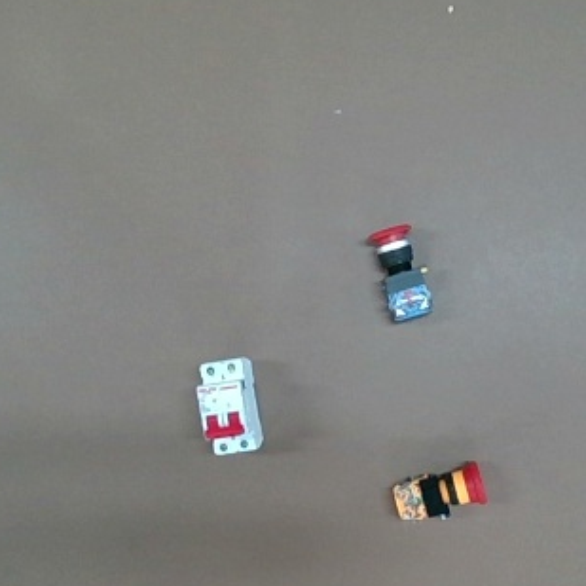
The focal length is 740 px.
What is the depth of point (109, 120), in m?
0.631
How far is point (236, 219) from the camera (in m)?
0.637
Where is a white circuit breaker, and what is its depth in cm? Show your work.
Location: (228, 380)
Edges: (221, 361), (235, 451)
Span in pixels = √((235 - 221)² + (451 - 361)²) = 91 px
True span ≈ 7.5 cm
Distance from the camera = focal length × true span / span in pixels = 740 × 7.5 / 91 = 61.0 cm
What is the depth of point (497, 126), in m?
0.627
